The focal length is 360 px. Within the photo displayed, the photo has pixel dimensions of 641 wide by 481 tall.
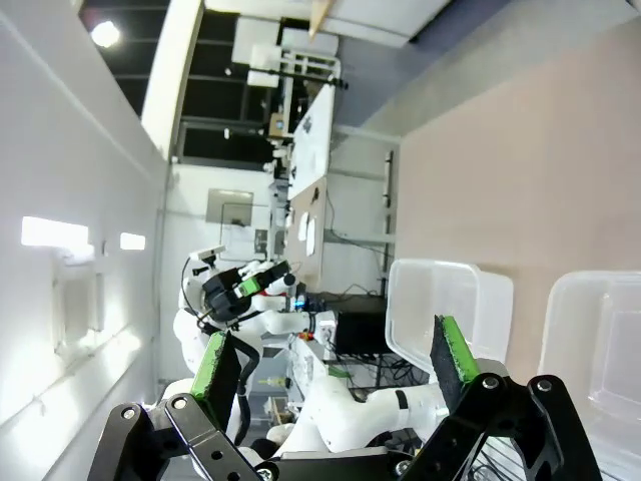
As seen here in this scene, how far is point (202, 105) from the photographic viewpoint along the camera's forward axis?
451.1 cm

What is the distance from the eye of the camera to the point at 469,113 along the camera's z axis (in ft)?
2.370

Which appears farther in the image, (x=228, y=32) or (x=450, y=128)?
(x=228, y=32)

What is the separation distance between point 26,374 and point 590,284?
2.470m

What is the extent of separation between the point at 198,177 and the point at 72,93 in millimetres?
2824

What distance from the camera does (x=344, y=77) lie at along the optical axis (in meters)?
4.238

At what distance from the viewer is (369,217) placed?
335.5 cm

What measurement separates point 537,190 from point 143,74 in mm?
4834

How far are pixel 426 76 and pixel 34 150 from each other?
2716 mm

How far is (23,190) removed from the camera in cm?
152.6

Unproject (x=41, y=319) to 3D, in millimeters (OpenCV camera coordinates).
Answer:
(-1734, 443, 1767)

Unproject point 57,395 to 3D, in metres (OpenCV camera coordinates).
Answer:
(-1.791, 1.004, 1.878)

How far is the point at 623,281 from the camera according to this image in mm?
356

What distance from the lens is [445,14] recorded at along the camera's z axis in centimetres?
216.4

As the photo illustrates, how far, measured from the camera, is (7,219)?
54.83 inches

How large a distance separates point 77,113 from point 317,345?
7.627 ft

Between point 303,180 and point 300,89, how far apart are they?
2618 mm

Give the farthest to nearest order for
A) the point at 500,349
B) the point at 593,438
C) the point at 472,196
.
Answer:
the point at 472,196
the point at 500,349
the point at 593,438

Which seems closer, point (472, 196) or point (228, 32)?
point (472, 196)

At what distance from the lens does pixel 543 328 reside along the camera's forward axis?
497mm

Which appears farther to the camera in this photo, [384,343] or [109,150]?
[109,150]

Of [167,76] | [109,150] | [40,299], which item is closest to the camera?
[40,299]

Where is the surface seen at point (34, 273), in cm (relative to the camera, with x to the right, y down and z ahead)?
(-170.6, 15.0, 169.8)
